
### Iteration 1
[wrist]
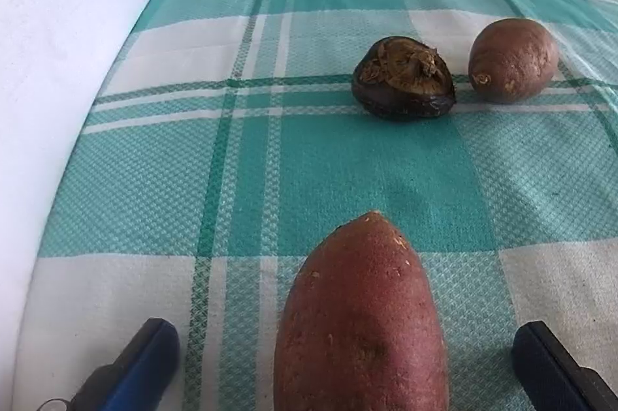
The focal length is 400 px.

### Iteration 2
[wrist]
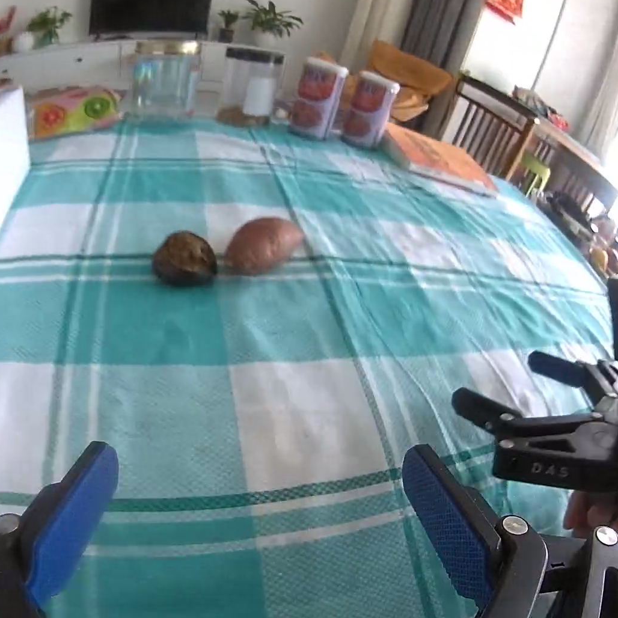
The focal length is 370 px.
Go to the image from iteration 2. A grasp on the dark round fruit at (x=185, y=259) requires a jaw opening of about 4.4 centimeters.
